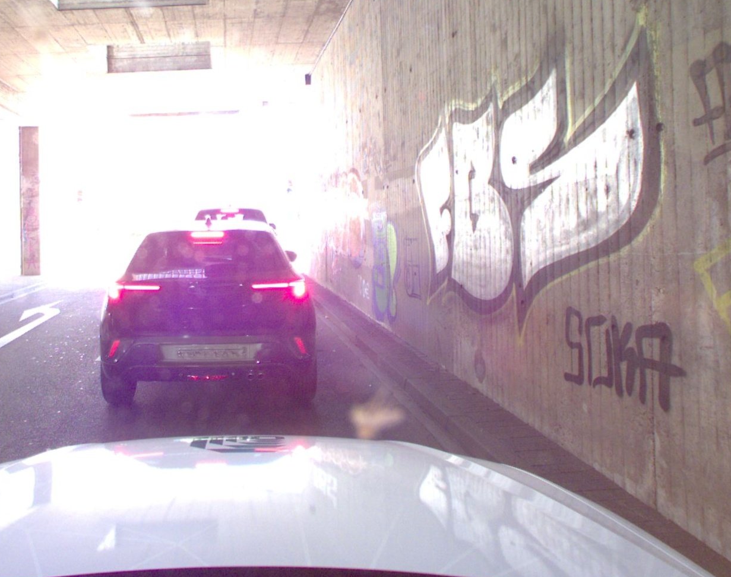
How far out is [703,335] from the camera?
9.67 feet

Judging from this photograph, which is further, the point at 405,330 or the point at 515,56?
the point at 405,330

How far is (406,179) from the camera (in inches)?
265

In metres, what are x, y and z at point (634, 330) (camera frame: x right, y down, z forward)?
(1.30, 0.18, 3.39)

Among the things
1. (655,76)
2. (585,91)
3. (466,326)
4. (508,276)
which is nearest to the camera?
(655,76)

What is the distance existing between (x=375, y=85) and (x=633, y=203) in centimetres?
519

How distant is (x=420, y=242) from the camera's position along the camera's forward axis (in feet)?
21.2

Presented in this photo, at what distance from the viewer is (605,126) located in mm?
3390

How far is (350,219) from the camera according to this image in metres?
9.65

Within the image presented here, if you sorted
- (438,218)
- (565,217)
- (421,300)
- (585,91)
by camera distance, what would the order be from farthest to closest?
(421,300) → (438,218) → (565,217) → (585,91)

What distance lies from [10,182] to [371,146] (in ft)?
146

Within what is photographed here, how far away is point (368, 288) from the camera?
8738 millimetres

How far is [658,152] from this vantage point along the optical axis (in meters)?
3.07

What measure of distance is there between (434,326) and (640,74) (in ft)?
11.3

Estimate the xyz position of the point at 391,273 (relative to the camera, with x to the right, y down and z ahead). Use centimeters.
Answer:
(25, -20, 755)

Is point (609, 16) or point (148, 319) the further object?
point (148, 319)

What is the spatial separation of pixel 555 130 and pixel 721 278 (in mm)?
1415

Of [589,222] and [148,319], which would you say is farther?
[148,319]

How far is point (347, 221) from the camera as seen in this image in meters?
10.0

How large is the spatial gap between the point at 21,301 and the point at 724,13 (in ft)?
36.0

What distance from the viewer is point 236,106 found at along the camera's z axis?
634 inches

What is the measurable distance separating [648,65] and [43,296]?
36.4ft

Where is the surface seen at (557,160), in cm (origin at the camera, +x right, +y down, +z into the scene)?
(112, -80, 384)
